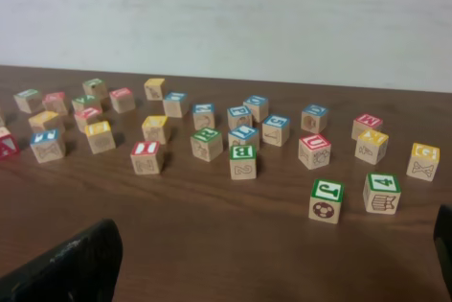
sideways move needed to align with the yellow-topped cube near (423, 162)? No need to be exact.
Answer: Roughly 18 cm to the right for the yellow-topped cube near (423, 162).
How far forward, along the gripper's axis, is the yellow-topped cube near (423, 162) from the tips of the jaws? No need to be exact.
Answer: 24 cm forward.
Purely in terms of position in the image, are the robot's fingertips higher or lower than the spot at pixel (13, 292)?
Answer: In the image, the robot's fingertips appear higher than the spot at pixel (13, 292).
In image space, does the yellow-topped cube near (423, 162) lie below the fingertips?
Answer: No.
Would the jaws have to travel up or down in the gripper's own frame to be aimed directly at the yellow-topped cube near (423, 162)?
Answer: For pointing at the yellow-topped cube near (423, 162), the required vertical shift in the gripper frame is down.
